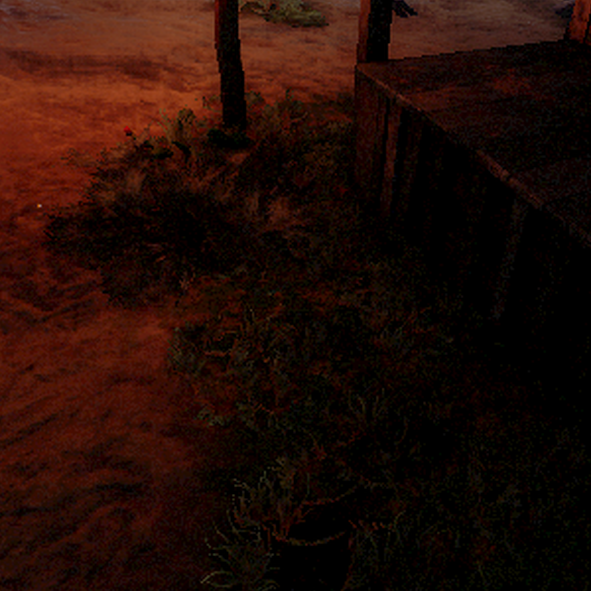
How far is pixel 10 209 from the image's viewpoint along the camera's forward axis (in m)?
4.30

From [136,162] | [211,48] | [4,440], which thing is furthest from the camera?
[211,48]

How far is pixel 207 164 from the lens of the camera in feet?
14.6

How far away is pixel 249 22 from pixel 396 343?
213 inches

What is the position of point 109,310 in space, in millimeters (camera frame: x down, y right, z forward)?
(38, -928, 3625)

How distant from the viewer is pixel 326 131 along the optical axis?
4.93m

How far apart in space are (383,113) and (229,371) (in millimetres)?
1782

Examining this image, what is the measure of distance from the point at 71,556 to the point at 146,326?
1155 mm

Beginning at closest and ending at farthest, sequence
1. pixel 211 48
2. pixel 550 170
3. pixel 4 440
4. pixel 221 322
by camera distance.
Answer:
pixel 550 170
pixel 4 440
pixel 221 322
pixel 211 48

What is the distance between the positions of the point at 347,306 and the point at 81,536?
1585 mm

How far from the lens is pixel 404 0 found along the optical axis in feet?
27.7

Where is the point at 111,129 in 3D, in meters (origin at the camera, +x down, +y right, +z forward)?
(-1.33, -1.39, 5.16)

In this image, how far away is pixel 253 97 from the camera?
548cm

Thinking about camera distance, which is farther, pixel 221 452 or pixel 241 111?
pixel 241 111

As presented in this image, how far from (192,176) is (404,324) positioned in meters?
1.69

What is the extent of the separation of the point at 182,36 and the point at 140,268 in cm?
418

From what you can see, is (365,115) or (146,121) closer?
(365,115)

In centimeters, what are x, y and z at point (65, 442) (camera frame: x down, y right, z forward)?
(56, -90, 301)

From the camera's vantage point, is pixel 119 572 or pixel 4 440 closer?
pixel 119 572

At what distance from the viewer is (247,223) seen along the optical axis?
368 cm

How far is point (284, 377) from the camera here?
3116 millimetres

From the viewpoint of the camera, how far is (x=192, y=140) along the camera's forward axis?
4.52 metres

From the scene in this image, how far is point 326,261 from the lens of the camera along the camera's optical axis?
381 cm
